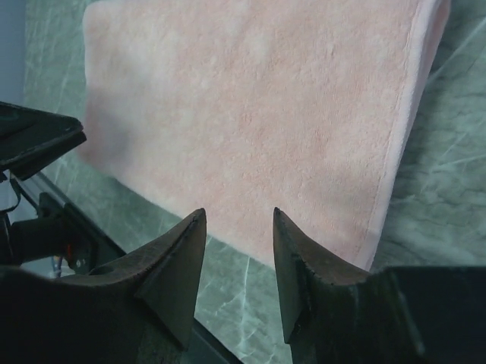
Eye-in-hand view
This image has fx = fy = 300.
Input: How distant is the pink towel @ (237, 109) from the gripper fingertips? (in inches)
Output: about 4.0 in
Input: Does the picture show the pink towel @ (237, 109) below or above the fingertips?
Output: above
